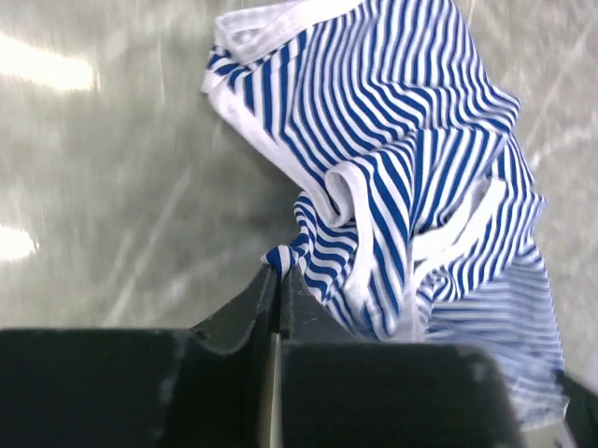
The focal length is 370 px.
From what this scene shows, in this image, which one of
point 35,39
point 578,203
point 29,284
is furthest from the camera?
point 578,203

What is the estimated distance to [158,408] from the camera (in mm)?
39

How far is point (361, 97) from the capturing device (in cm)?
23.4

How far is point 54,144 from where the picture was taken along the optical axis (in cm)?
18.5

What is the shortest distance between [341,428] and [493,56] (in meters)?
0.37

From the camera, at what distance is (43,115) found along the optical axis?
0.18m

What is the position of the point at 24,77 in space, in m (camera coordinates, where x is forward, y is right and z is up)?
(0.172, -0.130, 0.071)

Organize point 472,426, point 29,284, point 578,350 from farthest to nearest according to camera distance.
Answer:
point 578,350 → point 29,284 → point 472,426

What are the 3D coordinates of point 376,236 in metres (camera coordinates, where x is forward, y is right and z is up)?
(0.191, 0.041, -0.005)

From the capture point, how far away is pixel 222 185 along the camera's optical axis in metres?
0.23

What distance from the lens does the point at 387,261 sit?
0.628ft

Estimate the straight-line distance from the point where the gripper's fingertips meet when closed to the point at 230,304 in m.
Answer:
0.05

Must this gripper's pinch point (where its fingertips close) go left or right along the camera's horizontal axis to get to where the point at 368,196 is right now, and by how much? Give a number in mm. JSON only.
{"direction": "right", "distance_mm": 43}

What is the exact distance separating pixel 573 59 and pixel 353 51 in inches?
11.44

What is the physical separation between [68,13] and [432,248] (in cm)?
23.7

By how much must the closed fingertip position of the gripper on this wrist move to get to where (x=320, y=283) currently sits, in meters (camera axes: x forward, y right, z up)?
(0.024, 0.017, -0.009)

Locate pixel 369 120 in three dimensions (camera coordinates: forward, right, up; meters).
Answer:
(0.233, 0.046, 0.067)

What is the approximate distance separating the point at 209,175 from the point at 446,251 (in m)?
0.16

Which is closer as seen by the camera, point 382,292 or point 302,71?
point 382,292

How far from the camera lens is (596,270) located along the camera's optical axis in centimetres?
53.7

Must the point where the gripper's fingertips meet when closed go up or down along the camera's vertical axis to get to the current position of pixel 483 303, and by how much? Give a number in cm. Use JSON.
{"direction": "down", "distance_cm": 4.5}

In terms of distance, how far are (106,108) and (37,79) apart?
0.03m

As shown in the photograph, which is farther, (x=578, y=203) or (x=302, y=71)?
(x=578, y=203)

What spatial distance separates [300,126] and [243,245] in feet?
0.29

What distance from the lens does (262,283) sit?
0.384ft

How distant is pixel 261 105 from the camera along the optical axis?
218 mm

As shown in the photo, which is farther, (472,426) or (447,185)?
(447,185)
